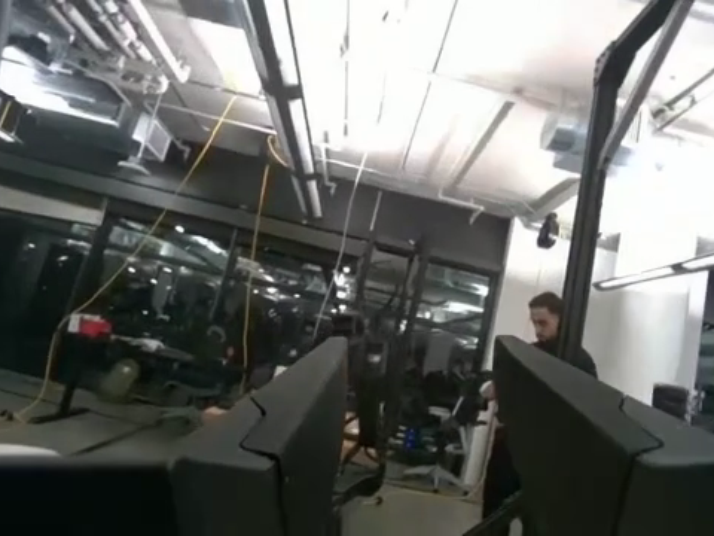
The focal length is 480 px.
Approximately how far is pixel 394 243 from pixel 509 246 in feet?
4.053

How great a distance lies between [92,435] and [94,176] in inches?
101.25

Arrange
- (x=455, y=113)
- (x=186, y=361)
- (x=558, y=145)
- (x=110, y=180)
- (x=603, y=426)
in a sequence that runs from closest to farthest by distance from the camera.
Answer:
(x=603, y=426)
(x=558, y=145)
(x=455, y=113)
(x=186, y=361)
(x=110, y=180)

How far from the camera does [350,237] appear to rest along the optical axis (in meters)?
5.144

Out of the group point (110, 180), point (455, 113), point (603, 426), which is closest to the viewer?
point (603, 426)

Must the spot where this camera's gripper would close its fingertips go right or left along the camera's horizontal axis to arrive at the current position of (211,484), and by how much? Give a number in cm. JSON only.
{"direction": "left", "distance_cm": 2.8}

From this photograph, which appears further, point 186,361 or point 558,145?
point 186,361

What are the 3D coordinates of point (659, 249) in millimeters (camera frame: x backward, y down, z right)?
(-4123, -166, 2698)

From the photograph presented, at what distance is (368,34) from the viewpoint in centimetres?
294.7

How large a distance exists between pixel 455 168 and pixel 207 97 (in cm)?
231.0

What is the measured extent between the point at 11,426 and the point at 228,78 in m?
3.154

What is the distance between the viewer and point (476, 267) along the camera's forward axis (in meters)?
5.150

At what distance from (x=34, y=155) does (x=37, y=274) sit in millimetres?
1224

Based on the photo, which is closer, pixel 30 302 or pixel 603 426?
pixel 603 426

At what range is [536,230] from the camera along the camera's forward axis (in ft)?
16.854

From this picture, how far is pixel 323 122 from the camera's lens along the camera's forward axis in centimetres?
417.9

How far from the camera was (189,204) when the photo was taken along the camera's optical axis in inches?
199.57

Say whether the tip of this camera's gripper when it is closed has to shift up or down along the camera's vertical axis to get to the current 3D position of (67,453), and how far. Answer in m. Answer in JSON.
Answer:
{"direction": "down", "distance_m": 1.323}

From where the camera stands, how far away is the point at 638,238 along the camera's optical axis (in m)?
4.261

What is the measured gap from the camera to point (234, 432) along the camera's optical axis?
0.064 metres

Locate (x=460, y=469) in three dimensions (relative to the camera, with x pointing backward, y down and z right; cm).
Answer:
(-430.8, 183.5, 94.5)

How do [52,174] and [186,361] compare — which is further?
[52,174]

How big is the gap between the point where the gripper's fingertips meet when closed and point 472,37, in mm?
3082

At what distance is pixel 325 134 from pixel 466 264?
202.2 cm

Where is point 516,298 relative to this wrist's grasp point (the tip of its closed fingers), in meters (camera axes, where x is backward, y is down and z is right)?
(-4.896, 0.302, 1.679)

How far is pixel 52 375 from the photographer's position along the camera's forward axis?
4.780 m

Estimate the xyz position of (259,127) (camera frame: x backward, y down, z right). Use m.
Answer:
(-4.463, -1.285, -0.884)
